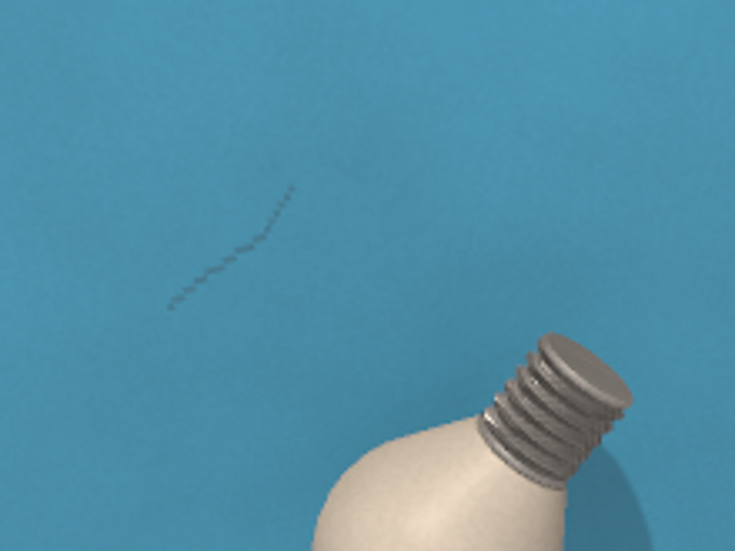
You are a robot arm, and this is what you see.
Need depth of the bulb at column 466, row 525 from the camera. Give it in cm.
12.3 cm from the camera.
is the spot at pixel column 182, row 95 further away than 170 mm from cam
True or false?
false
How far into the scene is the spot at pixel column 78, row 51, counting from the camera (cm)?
About 12.5 cm from the camera.
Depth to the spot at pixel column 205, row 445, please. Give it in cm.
It's about 14.4 cm away.
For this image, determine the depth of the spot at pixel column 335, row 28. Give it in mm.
Approximately 126 mm.
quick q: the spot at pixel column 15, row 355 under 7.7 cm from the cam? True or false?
false
